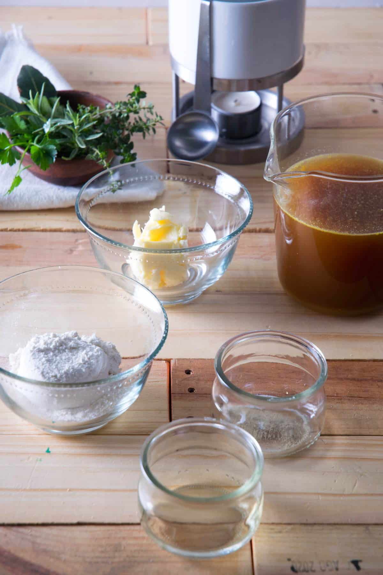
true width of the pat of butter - 3.7 cm
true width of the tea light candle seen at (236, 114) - 4.4 cm
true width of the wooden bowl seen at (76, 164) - 7.3 cm
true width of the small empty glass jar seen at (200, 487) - 7.5 cm
